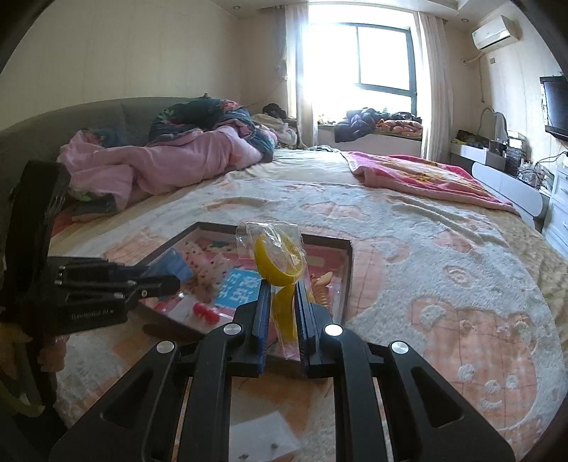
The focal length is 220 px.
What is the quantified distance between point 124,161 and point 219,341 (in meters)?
0.86

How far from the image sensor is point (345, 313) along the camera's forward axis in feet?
0.67

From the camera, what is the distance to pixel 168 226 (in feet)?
1.65

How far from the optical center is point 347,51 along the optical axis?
2313 millimetres

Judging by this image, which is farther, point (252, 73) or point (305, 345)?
point (252, 73)

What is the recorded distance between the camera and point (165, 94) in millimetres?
1471

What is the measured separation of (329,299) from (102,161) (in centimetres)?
91.2

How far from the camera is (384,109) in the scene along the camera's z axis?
2451mm

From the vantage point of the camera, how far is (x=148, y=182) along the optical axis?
702mm

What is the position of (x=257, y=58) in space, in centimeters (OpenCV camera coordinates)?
(-33.4, -239.8, 226.7)

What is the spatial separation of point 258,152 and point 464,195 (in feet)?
3.38

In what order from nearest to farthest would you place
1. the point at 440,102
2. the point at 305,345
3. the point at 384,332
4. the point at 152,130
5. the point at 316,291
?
the point at 305,345 → the point at 384,332 → the point at 316,291 → the point at 152,130 → the point at 440,102

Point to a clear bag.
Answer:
(280,263)

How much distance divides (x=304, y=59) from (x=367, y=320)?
2.82 meters

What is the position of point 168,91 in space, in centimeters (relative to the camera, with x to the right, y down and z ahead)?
(-104.0, -131.2, 149.6)

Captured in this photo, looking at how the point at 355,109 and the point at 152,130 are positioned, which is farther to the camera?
the point at 355,109

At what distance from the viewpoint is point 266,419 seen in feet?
0.41

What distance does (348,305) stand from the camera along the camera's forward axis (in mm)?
213
